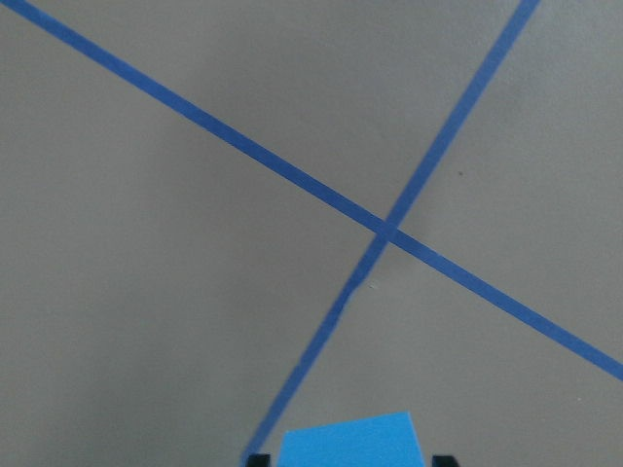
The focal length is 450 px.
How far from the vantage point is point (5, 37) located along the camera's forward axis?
30.5 centimetres

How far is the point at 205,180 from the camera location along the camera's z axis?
308 mm

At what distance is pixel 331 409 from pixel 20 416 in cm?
24.1

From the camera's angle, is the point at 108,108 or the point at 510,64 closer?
the point at 510,64

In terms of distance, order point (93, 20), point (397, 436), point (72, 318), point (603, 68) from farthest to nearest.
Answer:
point (72, 318) → point (93, 20) → point (603, 68) → point (397, 436)

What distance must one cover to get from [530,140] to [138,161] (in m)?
0.260

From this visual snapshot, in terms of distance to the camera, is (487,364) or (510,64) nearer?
(510,64)

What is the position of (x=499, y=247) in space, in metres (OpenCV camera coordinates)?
(0.125, 0.010, 0.298)

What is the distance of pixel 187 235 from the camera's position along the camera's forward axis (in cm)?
31.4

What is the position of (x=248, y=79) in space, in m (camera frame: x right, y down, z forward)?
(-0.041, -0.101, 0.296)

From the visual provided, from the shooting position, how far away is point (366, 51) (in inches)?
11.31

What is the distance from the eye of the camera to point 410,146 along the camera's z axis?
0.962 feet

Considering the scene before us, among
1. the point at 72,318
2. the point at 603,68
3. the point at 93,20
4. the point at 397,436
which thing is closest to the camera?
the point at 397,436

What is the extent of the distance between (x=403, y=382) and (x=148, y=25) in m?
0.298

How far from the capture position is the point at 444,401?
31.5 centimetres

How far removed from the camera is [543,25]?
0.277 meters

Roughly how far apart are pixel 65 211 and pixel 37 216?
0.86 inches

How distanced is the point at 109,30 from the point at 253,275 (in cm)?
19.1

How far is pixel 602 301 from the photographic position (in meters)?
0.297

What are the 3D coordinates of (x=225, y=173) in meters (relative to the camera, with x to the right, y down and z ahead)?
(-0.059, -0.040, 0.306)

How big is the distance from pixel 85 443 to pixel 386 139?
0.320m

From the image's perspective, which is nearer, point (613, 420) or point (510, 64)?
point (510, 64)

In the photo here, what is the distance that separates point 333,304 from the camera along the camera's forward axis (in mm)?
312
